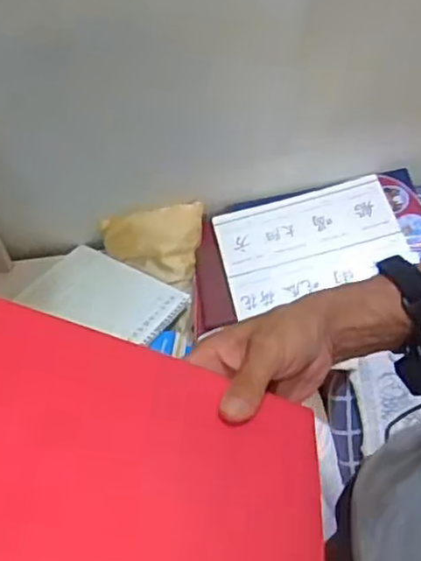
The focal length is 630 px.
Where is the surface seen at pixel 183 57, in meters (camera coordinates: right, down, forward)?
(-0.037, -0.307, 0.841)

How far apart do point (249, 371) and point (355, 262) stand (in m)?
0.655

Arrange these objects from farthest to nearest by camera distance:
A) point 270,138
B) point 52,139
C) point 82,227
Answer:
point 82,227
point 270,138
point 52,139

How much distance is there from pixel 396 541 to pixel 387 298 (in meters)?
0.198

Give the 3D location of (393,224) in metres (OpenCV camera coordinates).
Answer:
(0.301, -0.095, 1.064)

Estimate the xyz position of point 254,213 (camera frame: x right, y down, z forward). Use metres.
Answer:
(0.076, -0.120, 1.114)

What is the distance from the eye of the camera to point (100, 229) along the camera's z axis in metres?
1.130

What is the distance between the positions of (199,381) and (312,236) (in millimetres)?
686

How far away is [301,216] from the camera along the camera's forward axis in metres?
1.100

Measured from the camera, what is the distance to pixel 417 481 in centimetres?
54.1

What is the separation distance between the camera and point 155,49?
818 millimetres

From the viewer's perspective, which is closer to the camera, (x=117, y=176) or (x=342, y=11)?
(x=342, y=11)

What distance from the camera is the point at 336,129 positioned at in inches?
39.94

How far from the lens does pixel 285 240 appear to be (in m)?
1.085

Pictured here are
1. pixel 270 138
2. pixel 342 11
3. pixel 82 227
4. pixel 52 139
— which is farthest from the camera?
pixel 82 227

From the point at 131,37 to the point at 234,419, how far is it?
0.564m

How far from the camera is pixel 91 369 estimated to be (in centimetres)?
39.9

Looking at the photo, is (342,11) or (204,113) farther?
(204,113)

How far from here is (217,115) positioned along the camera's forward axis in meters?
0.958

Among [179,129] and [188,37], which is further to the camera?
[179,129]

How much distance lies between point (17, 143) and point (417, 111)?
2.043ft

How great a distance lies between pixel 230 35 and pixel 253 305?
0.434 m

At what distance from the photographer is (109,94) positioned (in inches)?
34.62
